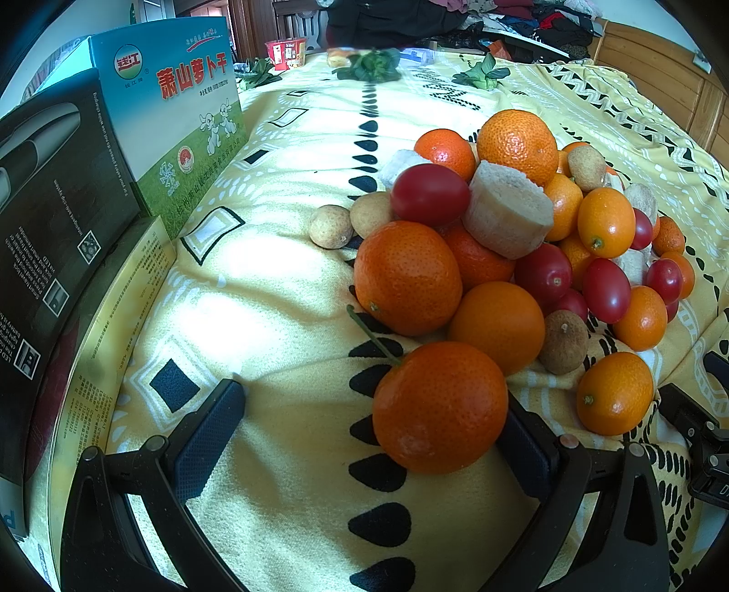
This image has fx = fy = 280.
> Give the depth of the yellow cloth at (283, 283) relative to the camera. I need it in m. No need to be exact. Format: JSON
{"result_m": 0.11}
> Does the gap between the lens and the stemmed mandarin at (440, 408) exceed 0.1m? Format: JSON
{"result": false}
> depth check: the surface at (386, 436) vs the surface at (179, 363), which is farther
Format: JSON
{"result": "surface at (179, 363)"}
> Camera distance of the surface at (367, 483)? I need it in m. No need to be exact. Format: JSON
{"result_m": 0.07}
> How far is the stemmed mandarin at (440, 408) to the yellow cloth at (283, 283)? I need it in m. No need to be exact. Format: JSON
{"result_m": 0.08}
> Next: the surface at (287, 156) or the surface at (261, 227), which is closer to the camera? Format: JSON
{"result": "surface at (261, 227)"}
